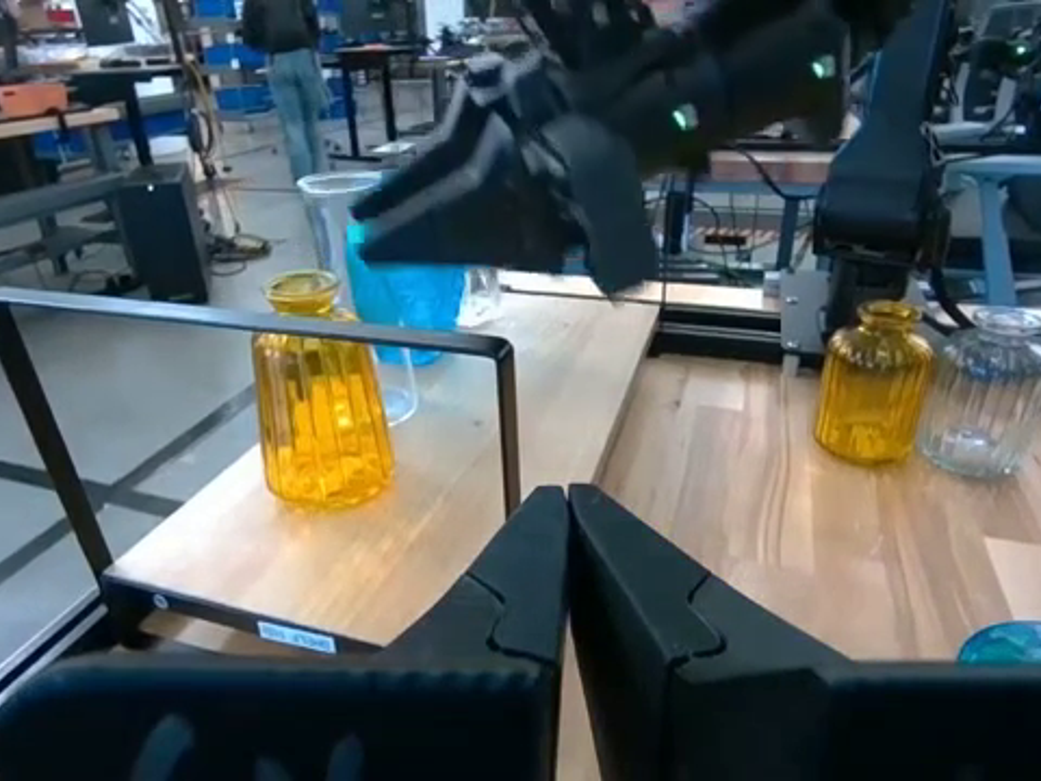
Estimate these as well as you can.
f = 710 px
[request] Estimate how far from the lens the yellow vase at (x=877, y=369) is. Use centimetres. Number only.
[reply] 43.0
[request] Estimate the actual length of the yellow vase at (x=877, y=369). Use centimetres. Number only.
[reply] 10.2
